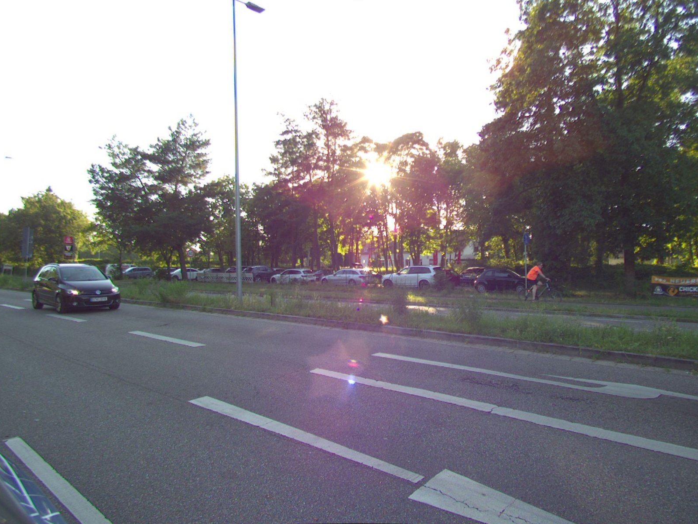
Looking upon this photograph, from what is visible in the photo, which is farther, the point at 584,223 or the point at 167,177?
the point at 167,177

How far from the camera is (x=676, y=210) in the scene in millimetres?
19969

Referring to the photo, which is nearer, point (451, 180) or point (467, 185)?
point (467, 185)

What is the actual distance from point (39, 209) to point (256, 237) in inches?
1448

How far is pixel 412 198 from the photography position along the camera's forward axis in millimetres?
43093

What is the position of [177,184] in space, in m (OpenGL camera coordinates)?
(-16.46, 7.26, -42.31)

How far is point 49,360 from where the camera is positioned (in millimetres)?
7157

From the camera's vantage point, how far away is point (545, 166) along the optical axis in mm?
20410

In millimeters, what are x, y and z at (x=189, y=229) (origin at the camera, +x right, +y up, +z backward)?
(-13611, 2688, -37653)

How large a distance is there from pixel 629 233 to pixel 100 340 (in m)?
21.9

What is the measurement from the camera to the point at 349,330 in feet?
32.0

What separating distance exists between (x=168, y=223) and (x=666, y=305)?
33968mm

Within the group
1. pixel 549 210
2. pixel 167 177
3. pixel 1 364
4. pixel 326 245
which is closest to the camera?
pixel 1 364

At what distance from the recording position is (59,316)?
13563 millimetres

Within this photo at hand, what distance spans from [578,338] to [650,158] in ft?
51.6

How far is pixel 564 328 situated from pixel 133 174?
41756 mm

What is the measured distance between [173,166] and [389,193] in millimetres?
22252

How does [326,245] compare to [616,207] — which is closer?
[616,207]

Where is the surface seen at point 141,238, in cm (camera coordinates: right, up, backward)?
(-1729, 194, -3690)

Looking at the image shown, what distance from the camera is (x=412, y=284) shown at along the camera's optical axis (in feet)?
100

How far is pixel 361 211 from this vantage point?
4477 centimetres

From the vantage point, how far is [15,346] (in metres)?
8.54

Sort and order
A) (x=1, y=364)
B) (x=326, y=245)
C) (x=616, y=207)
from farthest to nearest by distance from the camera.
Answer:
(x=326, y=245) > (x=616, y=207) > (x=1, y=364)
